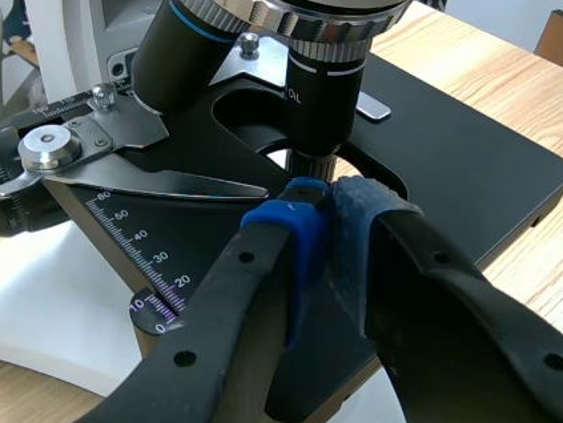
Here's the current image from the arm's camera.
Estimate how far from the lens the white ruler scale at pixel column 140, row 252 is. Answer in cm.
Roughly 14.0 cm
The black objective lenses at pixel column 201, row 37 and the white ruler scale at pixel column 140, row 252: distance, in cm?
Roughly 5.8 cm
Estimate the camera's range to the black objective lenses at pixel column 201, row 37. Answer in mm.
Roughly 133 mm
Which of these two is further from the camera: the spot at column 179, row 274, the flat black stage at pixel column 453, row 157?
The flat black stage at pixel column 453, row 157
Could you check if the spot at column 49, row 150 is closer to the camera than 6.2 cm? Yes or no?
No
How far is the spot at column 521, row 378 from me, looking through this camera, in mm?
Roughly 67 mm
